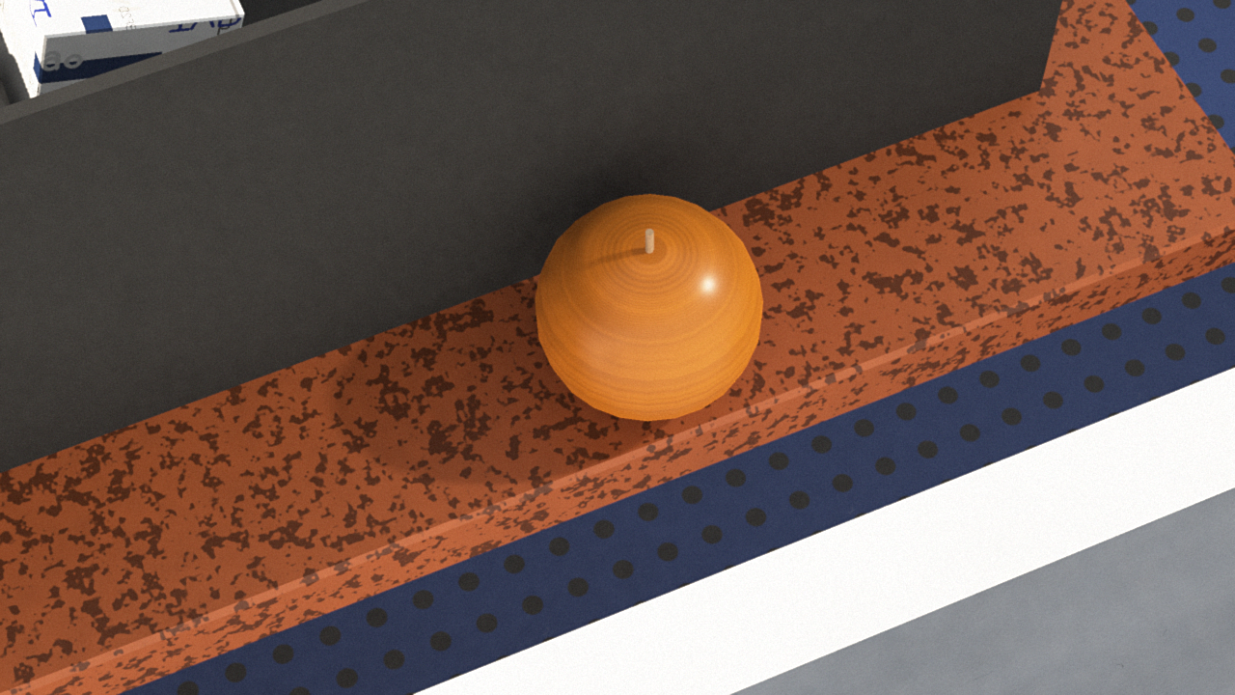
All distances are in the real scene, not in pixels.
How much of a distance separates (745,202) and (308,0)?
0.609ft

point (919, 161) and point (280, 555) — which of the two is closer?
point (280, 555)

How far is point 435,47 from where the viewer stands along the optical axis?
2.188ft

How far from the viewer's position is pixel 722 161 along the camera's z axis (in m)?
0.782

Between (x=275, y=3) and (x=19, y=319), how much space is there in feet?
0.686

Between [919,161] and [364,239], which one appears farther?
[919,161]

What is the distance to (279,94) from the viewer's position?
0.655 metres

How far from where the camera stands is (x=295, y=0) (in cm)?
85.3

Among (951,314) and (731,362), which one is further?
(951,314)

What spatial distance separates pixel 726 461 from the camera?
57.88 inches

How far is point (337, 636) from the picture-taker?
1.408 m

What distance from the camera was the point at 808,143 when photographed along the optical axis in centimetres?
79.6

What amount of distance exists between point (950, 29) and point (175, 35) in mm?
263

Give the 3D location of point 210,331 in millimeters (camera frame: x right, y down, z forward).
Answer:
(-132, -5, 737)

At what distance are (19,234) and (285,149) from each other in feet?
0.266

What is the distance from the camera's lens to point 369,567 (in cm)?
74.1

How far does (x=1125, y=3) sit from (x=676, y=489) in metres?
0.663

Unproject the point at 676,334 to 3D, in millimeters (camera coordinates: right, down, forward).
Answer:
(19, -4, 710)

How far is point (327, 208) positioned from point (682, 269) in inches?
4.44

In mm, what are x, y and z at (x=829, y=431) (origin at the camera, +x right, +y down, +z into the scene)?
(138, 55, 1481)

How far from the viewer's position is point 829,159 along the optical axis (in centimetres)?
81.0
